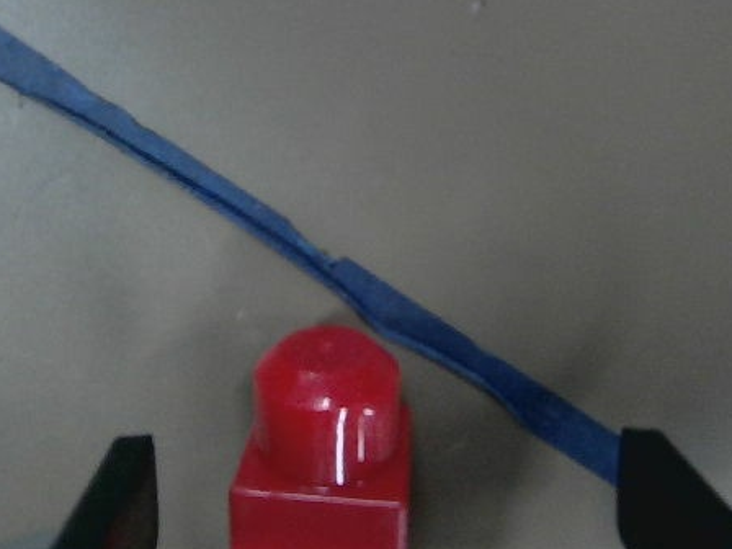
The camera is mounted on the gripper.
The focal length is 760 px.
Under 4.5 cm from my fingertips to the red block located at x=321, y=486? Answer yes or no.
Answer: Yes.
